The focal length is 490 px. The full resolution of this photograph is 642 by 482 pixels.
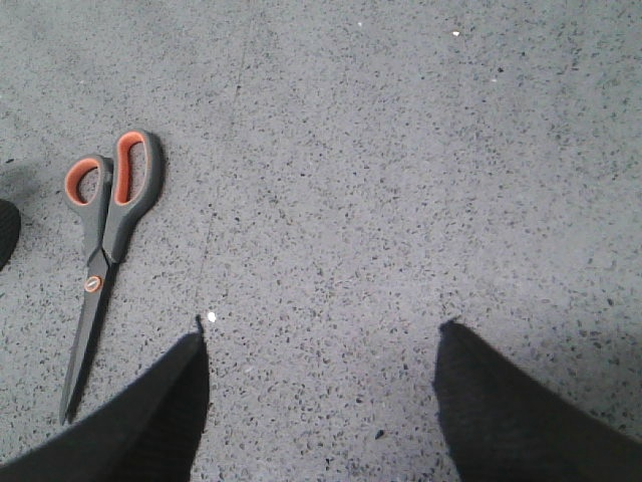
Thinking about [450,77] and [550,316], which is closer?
[550,316]

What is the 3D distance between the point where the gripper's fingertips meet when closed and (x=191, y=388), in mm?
34

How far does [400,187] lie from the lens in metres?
0.283

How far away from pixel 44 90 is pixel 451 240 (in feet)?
1.270

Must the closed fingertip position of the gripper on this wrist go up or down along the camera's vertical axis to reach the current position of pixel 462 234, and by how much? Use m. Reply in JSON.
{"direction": "up", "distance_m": 0.030}

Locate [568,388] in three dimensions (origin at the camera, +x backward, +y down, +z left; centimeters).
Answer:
(-21.2, 6.7, -10.4)

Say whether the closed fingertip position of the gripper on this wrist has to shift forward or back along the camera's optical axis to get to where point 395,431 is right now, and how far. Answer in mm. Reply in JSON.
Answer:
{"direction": "forward", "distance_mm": 107}

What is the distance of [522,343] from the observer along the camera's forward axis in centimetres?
22.6

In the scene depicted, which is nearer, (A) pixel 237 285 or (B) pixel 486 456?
(B) pixel 486 456

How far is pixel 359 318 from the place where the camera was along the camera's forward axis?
254 millimetres

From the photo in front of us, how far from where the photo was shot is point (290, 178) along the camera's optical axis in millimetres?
311

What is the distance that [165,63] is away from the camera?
40.7 cm

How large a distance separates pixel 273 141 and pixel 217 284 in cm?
10.4

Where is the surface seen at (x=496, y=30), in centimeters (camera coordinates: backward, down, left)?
(-31.6, -12.7, -10.9)

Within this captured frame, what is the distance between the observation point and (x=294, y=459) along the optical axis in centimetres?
23.2

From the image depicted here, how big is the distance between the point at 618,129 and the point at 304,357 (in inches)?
7.98

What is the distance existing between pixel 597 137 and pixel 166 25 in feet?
1.163

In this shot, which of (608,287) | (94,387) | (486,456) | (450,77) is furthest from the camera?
(450,77)

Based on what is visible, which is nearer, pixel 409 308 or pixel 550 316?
pixel 550 316

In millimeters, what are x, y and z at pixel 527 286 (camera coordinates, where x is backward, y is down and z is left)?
(-236, 27, -97)

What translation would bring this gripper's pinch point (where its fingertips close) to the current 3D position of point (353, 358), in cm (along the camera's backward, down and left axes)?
(-12.8, 3.2, -1.4)

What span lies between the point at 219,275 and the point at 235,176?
71 millimetres

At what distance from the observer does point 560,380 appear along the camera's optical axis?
0.703ft

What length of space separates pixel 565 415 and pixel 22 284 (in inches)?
14.13

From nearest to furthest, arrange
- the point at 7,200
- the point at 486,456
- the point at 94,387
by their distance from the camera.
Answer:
the point at 486,456 → the point at 94,387 → the point at 7,200

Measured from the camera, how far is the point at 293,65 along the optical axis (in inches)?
14.13

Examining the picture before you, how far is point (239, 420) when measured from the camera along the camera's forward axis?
0.249 metres
